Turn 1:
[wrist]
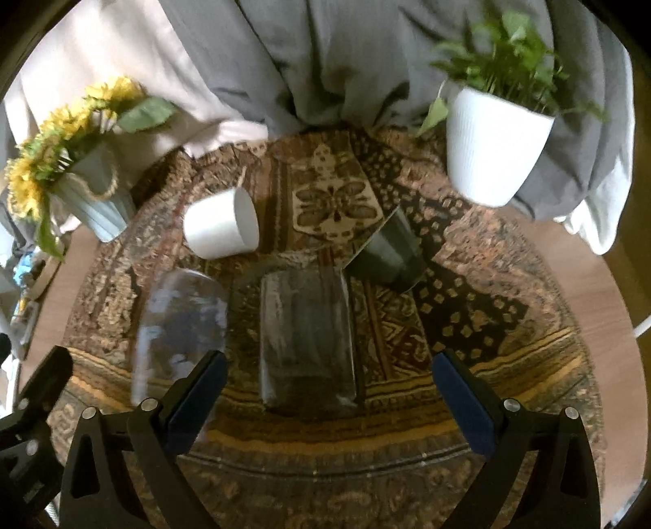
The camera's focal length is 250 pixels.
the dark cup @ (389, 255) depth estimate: 18.2 centimeters
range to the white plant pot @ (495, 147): 20.0 centimeters
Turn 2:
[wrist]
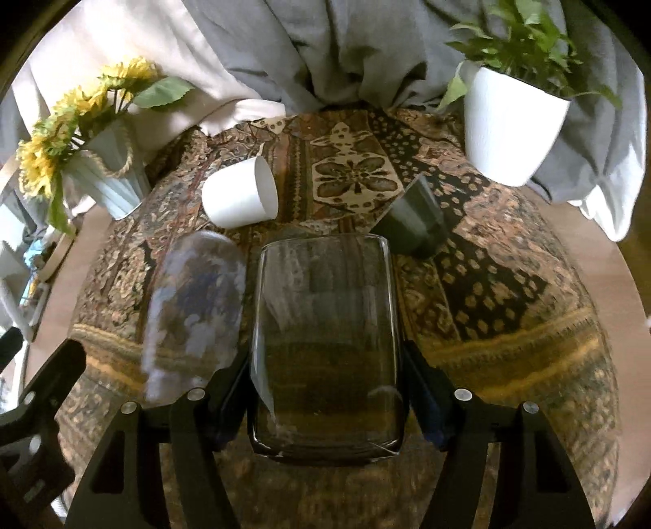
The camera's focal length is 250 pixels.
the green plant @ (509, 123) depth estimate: 17.9 centimeters
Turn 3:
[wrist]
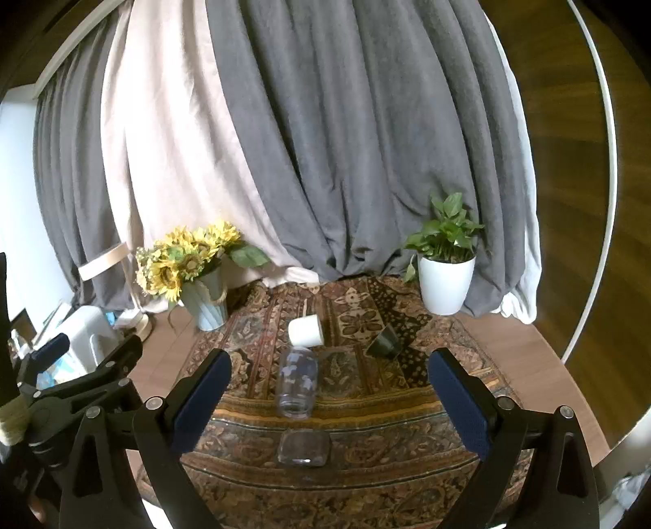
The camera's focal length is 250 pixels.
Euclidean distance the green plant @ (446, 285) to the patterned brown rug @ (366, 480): 41.6 centimeters
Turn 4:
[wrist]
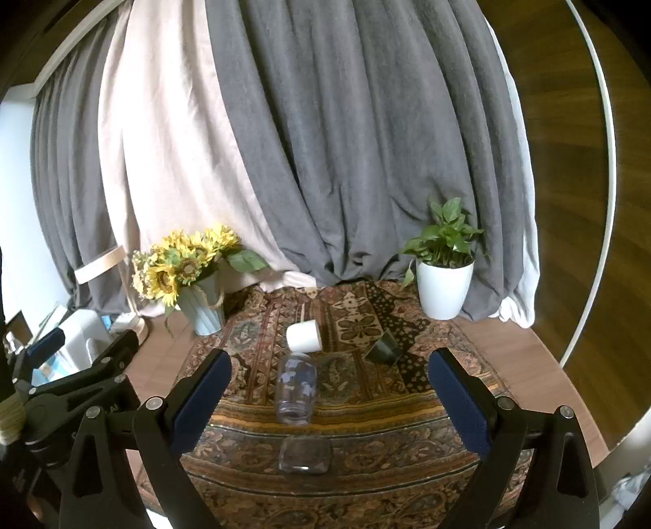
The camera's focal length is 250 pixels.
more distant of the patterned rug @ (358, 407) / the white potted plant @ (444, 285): the white potted plant
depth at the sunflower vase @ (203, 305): 56.0 centimeters
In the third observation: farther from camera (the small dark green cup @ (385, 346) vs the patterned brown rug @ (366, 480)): the small dark green cup
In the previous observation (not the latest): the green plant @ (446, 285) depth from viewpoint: 50.8 centimeters
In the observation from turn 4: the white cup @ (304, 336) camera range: 49.4 centimeters
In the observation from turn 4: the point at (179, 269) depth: 46.3 centimeters
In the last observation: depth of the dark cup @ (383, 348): 44.4 centimeters
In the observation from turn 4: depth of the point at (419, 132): 45.1 centimeters
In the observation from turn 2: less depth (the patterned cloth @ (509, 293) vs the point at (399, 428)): the point at (399, 428)
